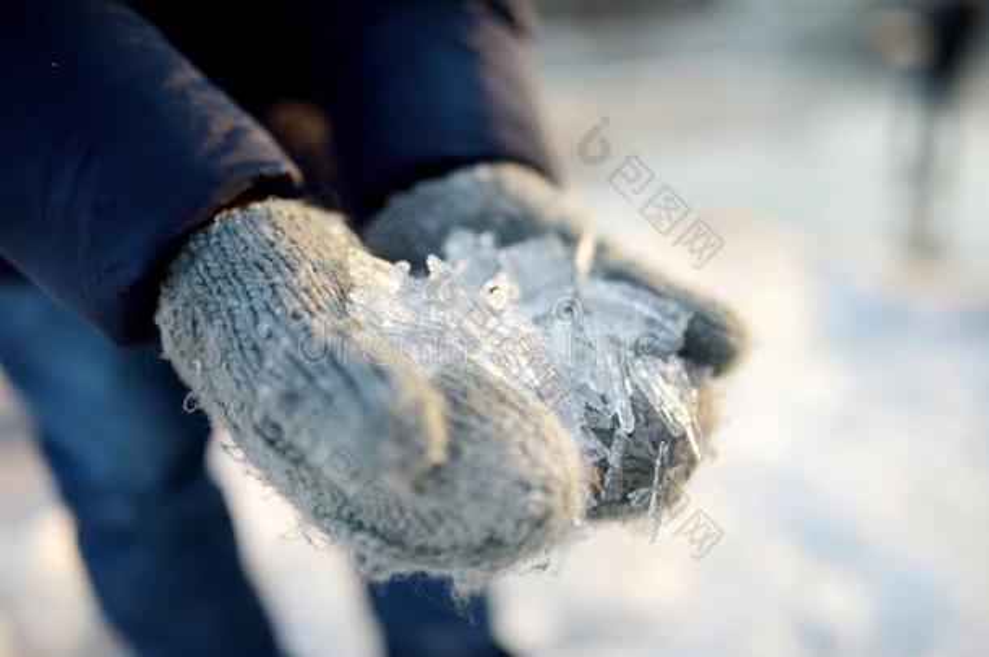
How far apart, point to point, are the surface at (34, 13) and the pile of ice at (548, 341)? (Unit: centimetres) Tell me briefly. roughly 24.6 centimetres
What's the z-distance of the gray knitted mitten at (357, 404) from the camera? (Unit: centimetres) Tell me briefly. Roughly 50.5 centimetres from the viewpoint.
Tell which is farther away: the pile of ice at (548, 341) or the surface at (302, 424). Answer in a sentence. The pile of ice at (548, 341) is further away.
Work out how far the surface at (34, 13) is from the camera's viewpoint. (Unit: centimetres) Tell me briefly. Estimated at 59.5 centimetres.
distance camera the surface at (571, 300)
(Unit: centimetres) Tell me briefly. Roughly 63.9 centimetres.
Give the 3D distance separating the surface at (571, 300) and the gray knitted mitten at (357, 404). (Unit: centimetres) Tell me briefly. Approximately 16.1 centimetres.
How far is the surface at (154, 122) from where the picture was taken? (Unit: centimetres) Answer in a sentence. That's 58.5 centimetres.
